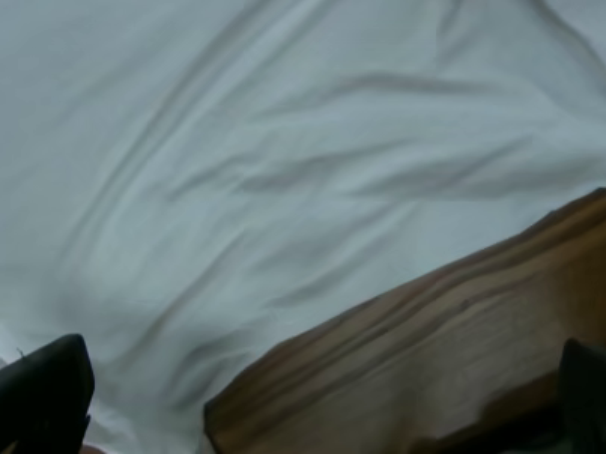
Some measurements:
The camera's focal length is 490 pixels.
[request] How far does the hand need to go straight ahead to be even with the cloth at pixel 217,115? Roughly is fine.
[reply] 233 mm
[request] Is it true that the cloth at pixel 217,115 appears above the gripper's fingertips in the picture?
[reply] yes
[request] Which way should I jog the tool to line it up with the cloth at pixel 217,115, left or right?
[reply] left
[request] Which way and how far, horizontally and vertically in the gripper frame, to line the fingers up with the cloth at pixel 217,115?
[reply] 78 mm left / 21 mm down
